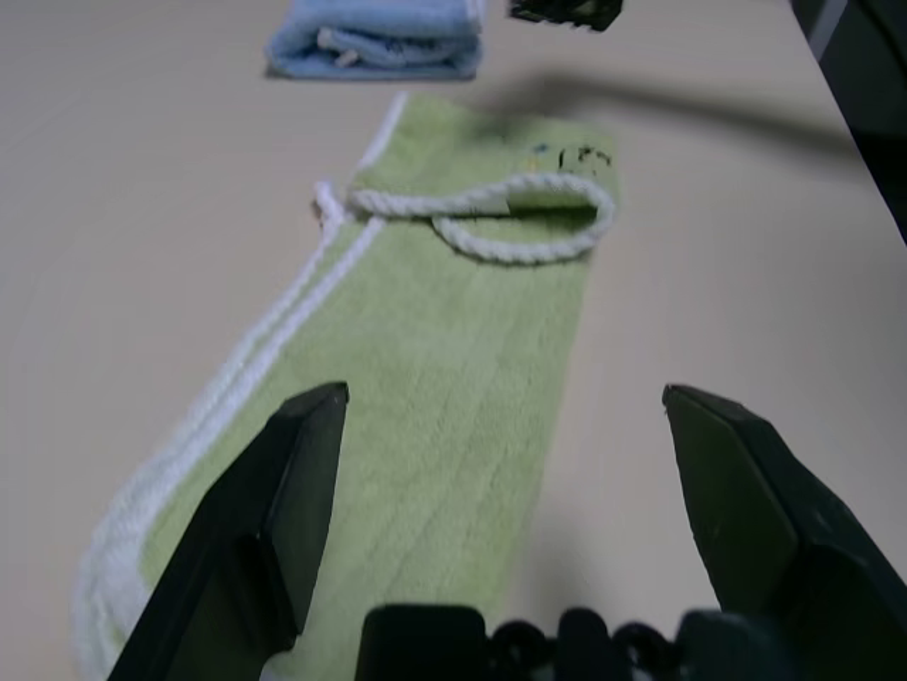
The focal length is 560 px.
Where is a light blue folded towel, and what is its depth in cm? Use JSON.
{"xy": [376, 37], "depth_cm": 36.2}
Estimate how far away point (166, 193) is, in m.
0.278
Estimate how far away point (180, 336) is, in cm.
20.8
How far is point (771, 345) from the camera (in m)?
0.225
